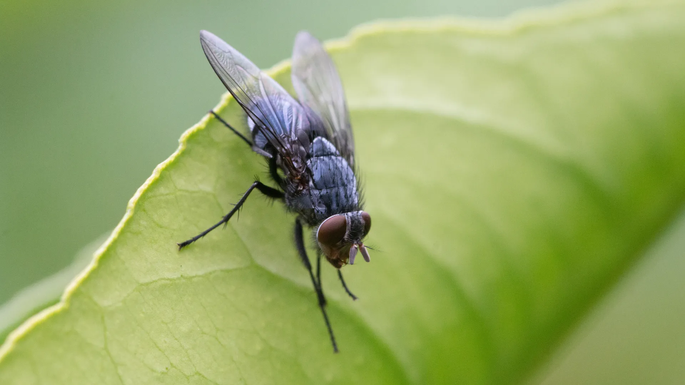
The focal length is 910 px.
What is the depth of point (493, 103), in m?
0.04
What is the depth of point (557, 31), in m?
0.04
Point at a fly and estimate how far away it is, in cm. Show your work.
Pixel: (301, 151)
Endpoints: (205, 31), (337, 351)
Size in pixels = sqrt((337 - 205)^2 + (351 - 31)^2) = 346 px
Actual size: about 1.7 cm
Distance = focal length * actual size / size in pixels = 910 * 1.7 / 346 = 4.5 cm
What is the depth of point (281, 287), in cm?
3.9
